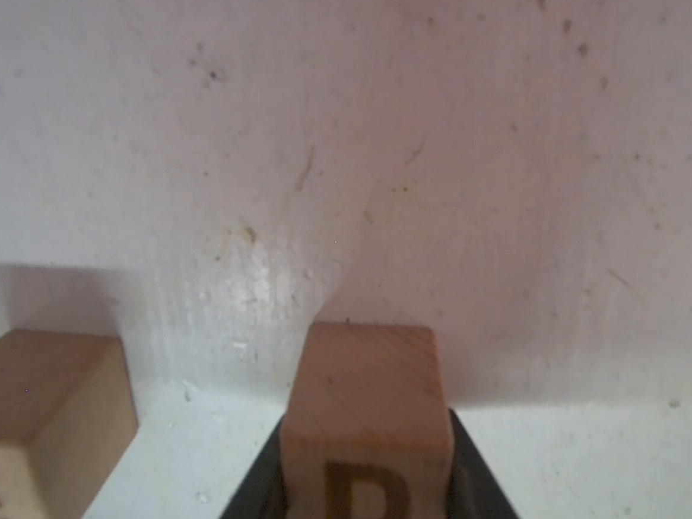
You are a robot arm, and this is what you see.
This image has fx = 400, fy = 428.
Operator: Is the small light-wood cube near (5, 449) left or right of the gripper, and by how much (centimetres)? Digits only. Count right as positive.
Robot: -7.0
